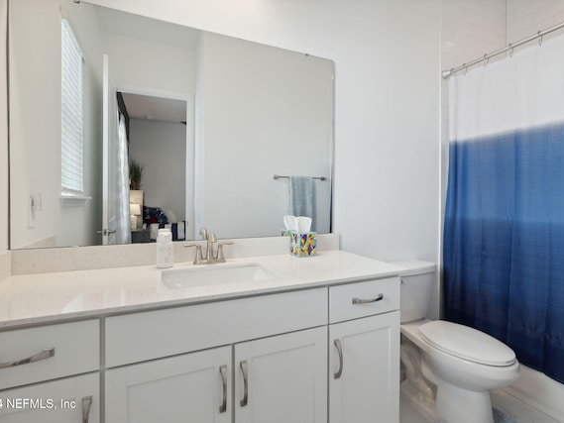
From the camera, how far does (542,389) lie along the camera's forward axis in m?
1.53

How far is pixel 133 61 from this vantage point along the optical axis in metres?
1.29

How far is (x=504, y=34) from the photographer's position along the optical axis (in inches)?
90.0

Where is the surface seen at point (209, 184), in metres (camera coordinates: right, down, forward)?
(-0.37, -0.14, 1.44)

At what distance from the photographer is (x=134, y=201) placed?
132cm

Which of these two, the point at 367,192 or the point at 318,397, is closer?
the point at 318,397

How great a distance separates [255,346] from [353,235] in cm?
102

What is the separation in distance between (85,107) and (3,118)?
29 cm

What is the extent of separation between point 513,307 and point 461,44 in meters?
1.86

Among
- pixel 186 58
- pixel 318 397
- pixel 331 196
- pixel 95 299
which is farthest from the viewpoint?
pixel 331 196

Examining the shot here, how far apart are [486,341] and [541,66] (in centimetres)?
147

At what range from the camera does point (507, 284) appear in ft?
5.45

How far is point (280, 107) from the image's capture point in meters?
1.61

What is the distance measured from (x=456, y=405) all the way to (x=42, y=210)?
6.74 feet

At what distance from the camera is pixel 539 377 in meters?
1.54

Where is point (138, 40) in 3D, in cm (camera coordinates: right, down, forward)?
(-65, -77, 129)

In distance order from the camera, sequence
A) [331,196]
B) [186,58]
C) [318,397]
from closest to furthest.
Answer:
[318,397] → [186,58] → [331,196]

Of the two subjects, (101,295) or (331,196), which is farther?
(331,196)

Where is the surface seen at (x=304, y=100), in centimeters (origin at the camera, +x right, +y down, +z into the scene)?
(13, -65, 166)

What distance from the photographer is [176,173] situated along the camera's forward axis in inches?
54.2

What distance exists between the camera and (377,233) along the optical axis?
1852 millimetres

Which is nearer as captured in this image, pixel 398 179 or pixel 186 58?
pixel 186 58

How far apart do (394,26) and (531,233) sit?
59.6 inches
